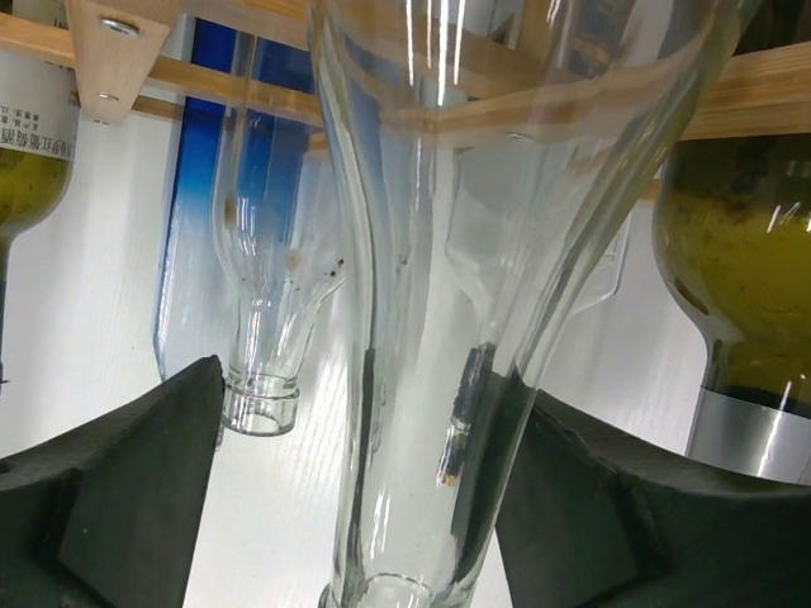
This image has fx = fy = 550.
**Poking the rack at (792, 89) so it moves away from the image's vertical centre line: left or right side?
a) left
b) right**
a

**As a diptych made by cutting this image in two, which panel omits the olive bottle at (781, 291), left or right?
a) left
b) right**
a

